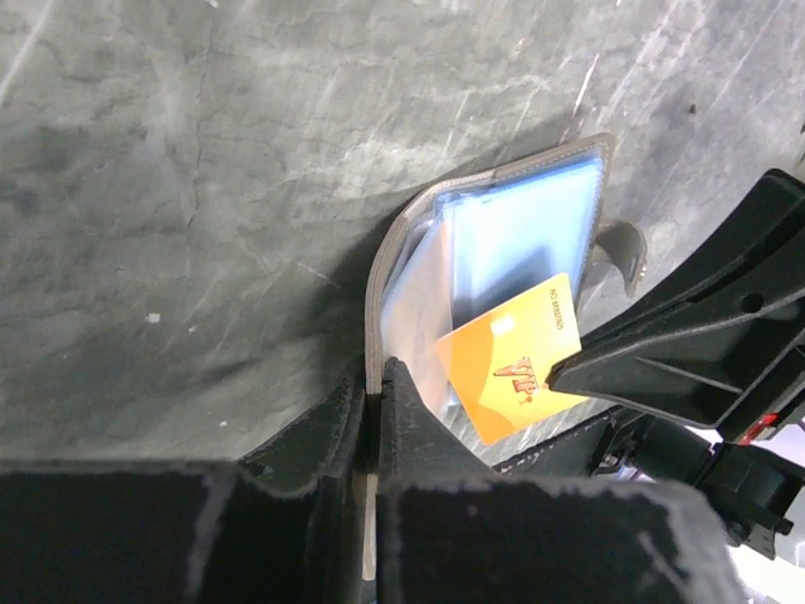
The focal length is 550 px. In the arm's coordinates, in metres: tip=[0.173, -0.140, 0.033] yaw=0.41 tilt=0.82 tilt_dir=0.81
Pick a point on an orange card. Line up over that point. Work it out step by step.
Orange card: at (502, 351)
Spot straight below the gripper: (319, 326)
Error right in the image: about 0.068 m
Error up in the image: about -0.035 m
Image right, in the arm's axes = (cos(yaw), sin(yaw)) = (cos(0.41), sin(0.41)) = (0.917, 0.399)
Image up, in the arm's axes = (-sin(yaw), cos(yaw)) = (-0.399, 0.917)
Move = error right * image right + error up * image up = 0.068 * (0.917, 0.399) + (-0.035) * (-0.399, 0.917) = (0.076, -0.005) m
Goal = tip + move = (0.173, -0.140) + (0.076, -0.005) = (0.249, -0.145) m
Length of the move = sqrt(0.076^2 + (-0.005)^2) = 0.076 m
Already lined up (within 0.02 m)? 0.076 >= 0.02, so no
